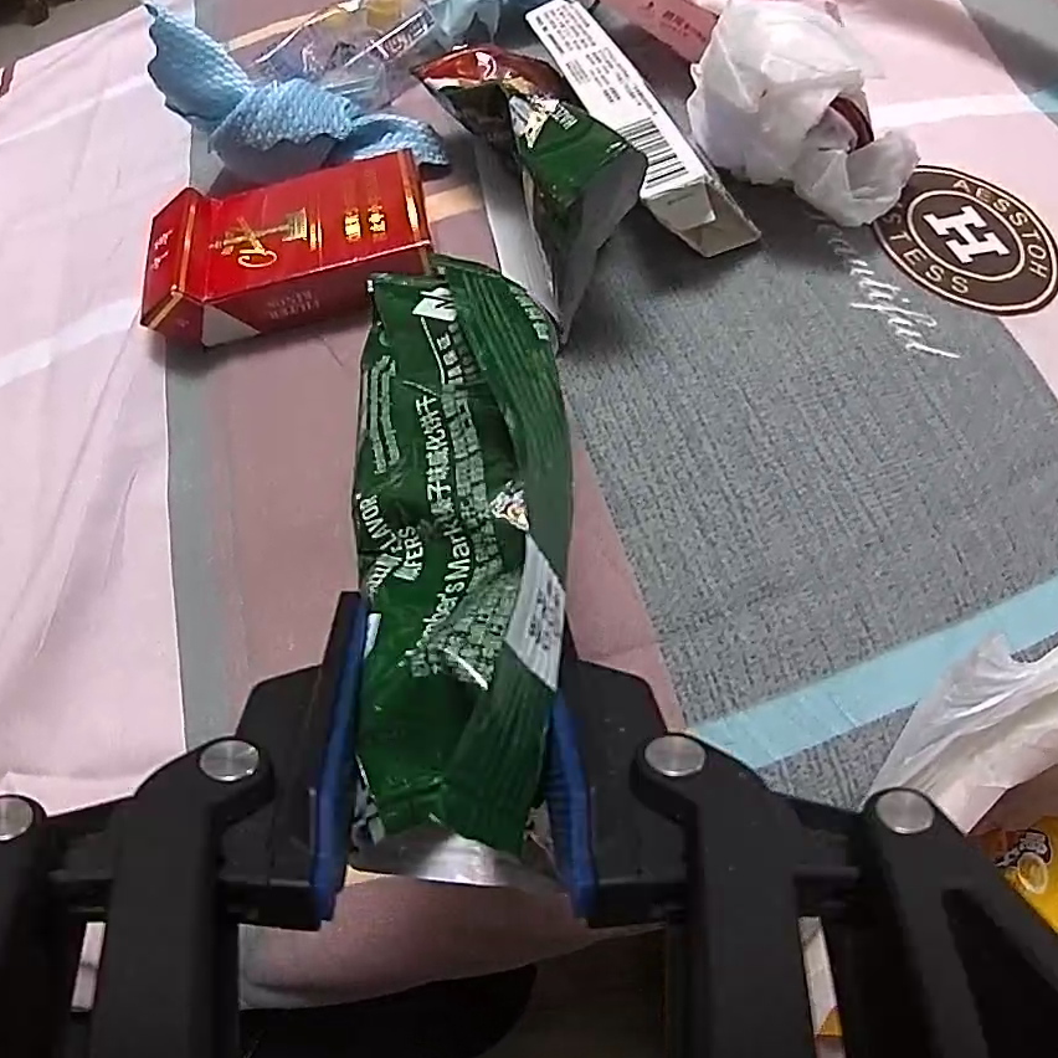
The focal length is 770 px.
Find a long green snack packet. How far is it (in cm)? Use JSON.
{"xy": [461, 486], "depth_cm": 12.6}
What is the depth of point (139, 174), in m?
0.328
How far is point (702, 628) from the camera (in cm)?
17.8
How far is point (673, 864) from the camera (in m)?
0.064
